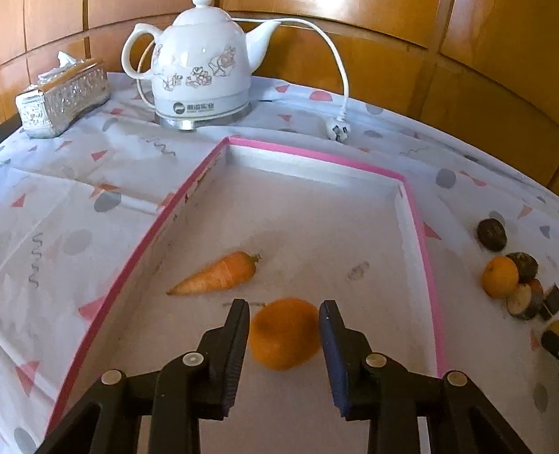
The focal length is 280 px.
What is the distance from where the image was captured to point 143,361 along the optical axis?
130mm

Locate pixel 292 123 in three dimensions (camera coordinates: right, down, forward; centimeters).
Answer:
(1.8, -15.2, 38.1)

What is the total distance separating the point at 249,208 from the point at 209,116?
0.19m

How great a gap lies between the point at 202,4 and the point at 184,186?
281 millimetres

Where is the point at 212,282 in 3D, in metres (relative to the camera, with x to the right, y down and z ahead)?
(-0.041, 0.034, 0.162)

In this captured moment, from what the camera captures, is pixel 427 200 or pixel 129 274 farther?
pixel 427 200

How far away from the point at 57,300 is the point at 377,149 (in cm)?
39.9

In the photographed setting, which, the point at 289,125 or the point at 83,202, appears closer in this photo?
the point at 83,202

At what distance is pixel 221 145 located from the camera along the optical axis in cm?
25.5

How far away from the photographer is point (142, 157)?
0.914 feet

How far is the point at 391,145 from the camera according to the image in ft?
1.23

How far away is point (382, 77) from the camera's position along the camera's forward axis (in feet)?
1.30

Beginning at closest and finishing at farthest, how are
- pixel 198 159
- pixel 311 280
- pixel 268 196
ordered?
pixel 311 280
pixel 268 196
pixel 198 159

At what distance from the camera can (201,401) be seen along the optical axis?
6.1 cm

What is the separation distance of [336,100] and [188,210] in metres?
0.32

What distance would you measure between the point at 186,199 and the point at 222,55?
213 mm

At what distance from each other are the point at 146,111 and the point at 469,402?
1.619 feet

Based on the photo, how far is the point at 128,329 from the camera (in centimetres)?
14.2

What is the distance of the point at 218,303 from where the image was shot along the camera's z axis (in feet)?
0.54

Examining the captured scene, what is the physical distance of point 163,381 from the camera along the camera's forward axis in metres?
0.06

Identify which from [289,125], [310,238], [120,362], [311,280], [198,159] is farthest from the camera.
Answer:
[289,125]

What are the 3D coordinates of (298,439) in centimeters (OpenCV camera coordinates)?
(1.0, 11.0, 11.0)

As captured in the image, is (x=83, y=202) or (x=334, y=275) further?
(x=83, y=202)
